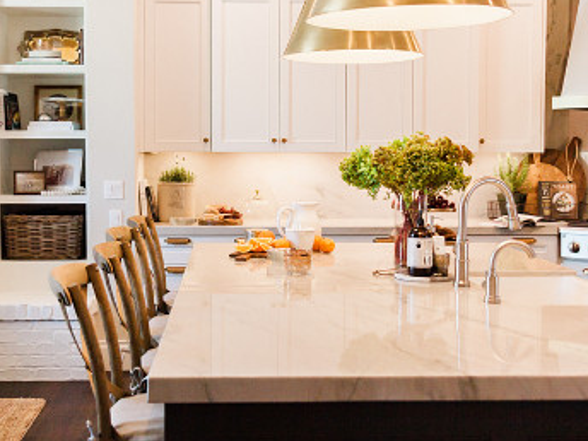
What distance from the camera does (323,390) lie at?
5.32ft

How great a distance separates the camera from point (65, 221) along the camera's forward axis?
16.8ft

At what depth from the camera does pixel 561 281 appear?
2.90 metres

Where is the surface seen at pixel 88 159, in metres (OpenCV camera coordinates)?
(-1.22, -0.36, 4.98)

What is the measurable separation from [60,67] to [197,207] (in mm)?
1267

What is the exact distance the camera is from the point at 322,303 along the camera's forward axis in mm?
2416

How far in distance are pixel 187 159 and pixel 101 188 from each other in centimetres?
75

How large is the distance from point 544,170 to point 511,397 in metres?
4.10

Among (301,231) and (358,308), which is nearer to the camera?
(358,308)

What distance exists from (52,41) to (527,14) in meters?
2.95

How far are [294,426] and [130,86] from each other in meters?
3.58

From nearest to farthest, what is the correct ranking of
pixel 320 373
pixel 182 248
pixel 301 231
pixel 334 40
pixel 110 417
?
pixel 320 373, pixel 110 417, pixel 334 40, pixel 301 231, pixel 182 248

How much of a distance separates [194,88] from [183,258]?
1078mm

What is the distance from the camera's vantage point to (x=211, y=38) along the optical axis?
17.0ft

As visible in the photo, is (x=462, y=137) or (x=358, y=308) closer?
(x=358, y=308)

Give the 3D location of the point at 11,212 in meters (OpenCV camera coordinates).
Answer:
(-1.79, -0.05, 5.32)

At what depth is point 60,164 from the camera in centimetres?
528

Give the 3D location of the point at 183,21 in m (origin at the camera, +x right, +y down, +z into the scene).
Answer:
(-0.68, -1.22, 5.16)

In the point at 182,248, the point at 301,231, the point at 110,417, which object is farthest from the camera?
the point at 182,248

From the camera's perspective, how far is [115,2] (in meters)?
4.89

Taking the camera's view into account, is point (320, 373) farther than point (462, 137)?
No

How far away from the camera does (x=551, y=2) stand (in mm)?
5457

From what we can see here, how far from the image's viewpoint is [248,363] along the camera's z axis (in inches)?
67.4
